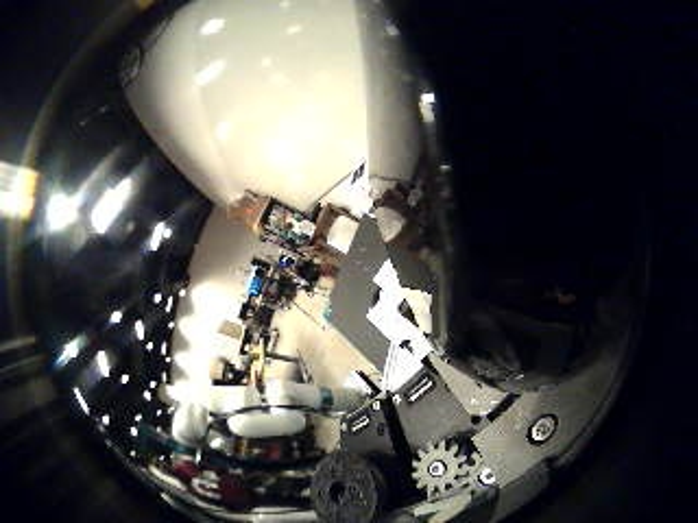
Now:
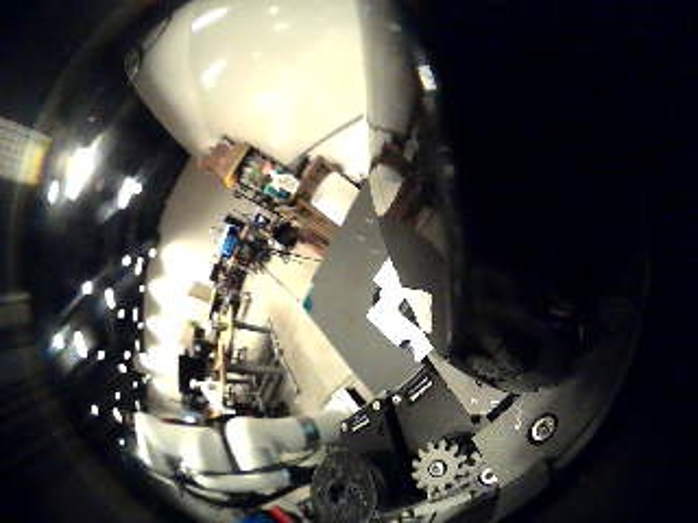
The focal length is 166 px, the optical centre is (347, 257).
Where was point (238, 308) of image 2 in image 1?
[268, 342]
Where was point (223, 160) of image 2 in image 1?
[249, 210]
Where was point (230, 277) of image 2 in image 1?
[258, 315]
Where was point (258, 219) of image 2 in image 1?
[282, 259]
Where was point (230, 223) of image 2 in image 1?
[256, 264]
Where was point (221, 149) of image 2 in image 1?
[246, 201]
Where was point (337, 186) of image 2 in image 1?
[345, 225]
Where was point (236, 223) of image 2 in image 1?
[262, 264]
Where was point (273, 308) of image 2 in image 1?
[301, 339]
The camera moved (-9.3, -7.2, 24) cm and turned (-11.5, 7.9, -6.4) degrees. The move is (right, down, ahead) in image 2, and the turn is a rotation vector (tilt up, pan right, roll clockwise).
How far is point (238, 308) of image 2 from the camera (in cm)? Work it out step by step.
In image 1: (268, 342)
Lens distortion: too large to triangulate
Depth by eye: about 396.7 cm
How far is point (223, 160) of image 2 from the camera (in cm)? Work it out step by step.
In image 1: (249, 210)
Lens distortion: too large to triangulate
Depth by eye: about 144.5 cm
